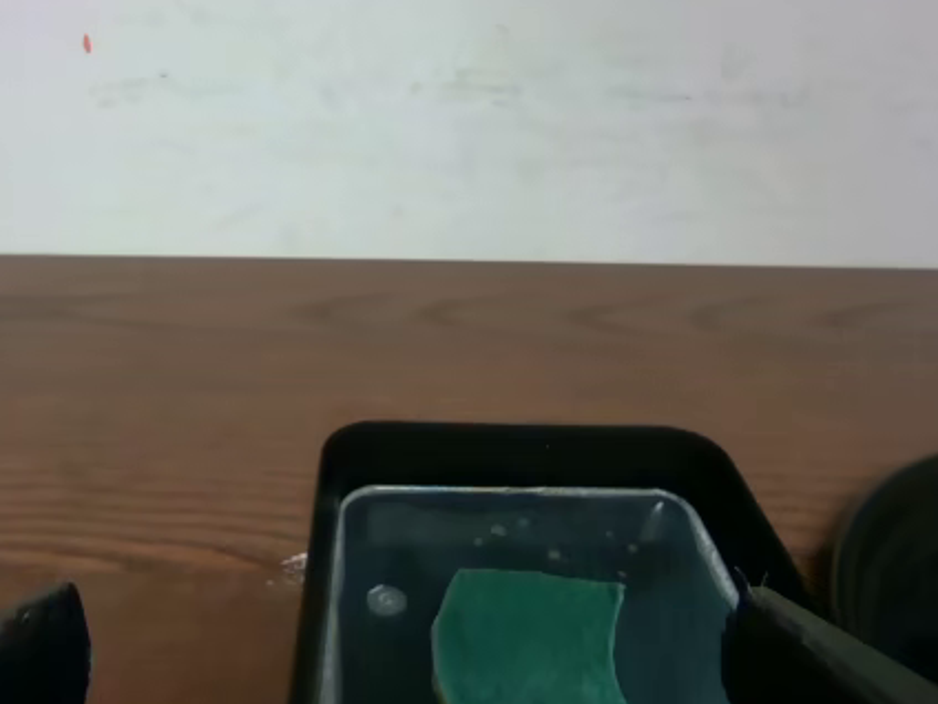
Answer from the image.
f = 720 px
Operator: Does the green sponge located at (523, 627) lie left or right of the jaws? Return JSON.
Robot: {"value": "right"}
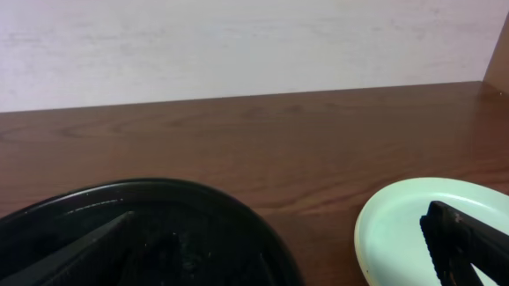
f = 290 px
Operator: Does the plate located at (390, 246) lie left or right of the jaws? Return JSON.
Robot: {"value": "right"}
